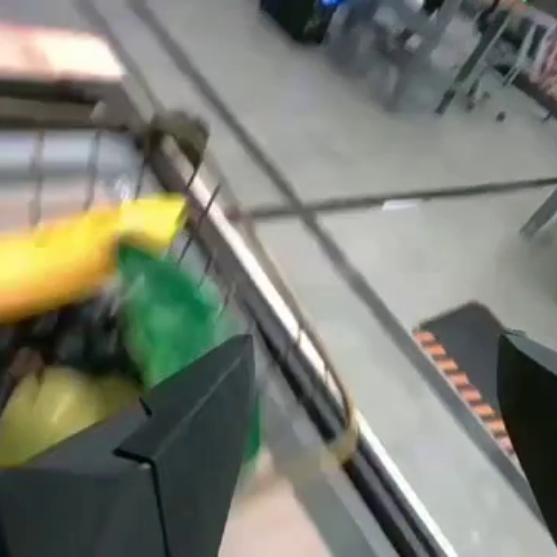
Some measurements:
How far does the banana at (33, 260) sit from the gripper fingertips? No need to be exact.
21 centimetres

